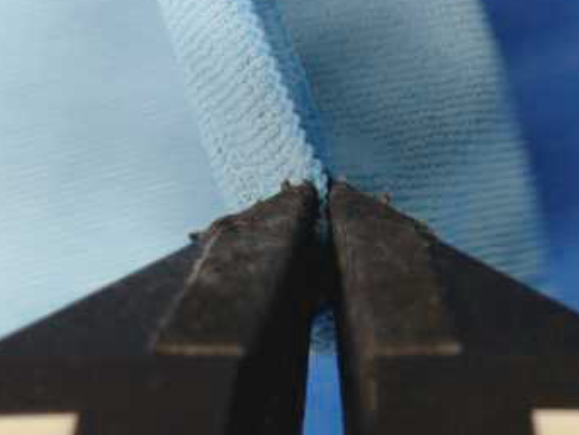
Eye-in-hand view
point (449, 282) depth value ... 106 mm
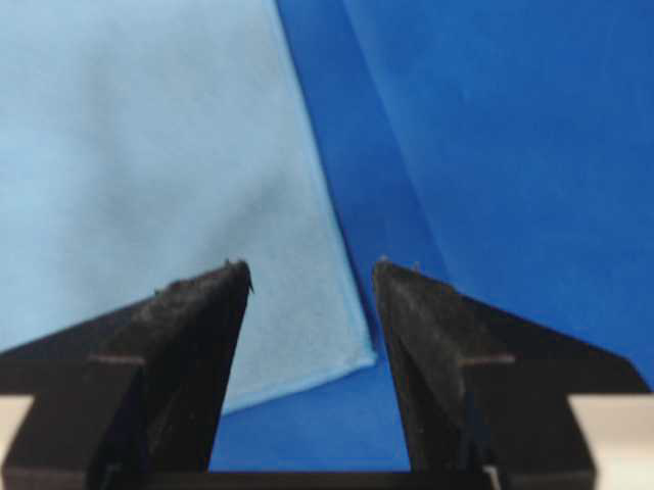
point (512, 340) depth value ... 96 mm
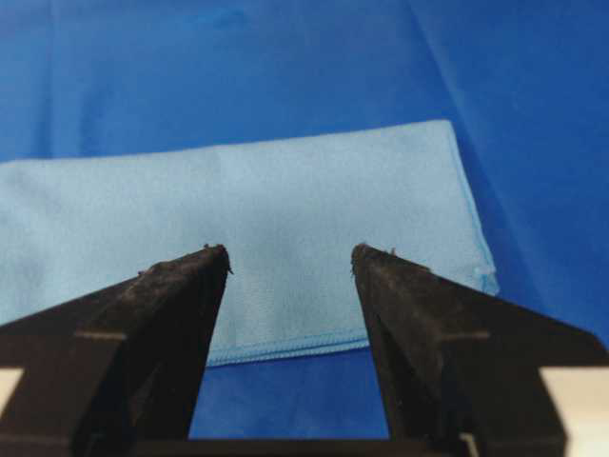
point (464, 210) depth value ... 367 mm
